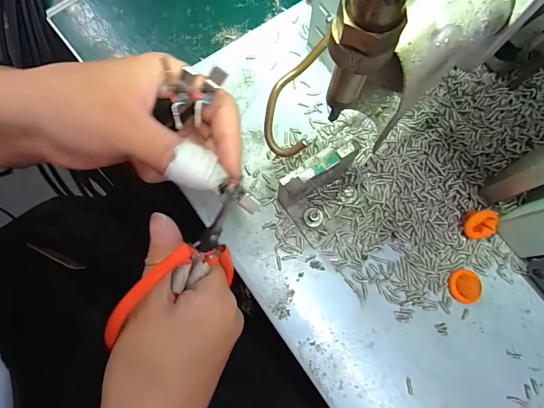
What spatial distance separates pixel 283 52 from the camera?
0.843 ft

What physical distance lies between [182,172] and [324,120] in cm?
12.0

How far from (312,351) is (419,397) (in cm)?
6.7

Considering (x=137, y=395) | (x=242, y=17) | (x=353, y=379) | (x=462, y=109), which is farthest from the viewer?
(x=242, y=17)

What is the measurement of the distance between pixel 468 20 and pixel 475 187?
14.1 centimetres

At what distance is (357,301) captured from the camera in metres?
0.217

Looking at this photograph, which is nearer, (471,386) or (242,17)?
(471,386)

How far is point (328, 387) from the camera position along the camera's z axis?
0.204 meters

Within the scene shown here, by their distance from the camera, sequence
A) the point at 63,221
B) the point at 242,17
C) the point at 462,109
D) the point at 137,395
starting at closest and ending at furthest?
the point at 137,395
the point at 462,109
the point at 242,17
the point at 63,221

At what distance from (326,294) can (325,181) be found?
7.2 centimetres

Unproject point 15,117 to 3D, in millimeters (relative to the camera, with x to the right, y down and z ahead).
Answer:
(-123, -41, 168)

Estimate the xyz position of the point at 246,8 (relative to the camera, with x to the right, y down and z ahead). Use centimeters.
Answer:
(-2.0, -15.7, 28.4)

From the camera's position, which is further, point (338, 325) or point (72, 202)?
point (72, 202)

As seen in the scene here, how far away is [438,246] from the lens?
0.734ft

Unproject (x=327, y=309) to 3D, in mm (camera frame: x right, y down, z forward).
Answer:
(34, 64, 215)

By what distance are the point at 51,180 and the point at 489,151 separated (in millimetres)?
343

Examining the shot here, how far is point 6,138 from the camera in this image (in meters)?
0.183

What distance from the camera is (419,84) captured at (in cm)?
12.9

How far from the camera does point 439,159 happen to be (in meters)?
0.236

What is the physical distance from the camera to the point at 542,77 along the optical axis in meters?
0.251

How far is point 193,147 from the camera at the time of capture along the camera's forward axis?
0.170 metres

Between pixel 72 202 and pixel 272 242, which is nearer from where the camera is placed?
pixel 272 242

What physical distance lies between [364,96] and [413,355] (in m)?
0.153
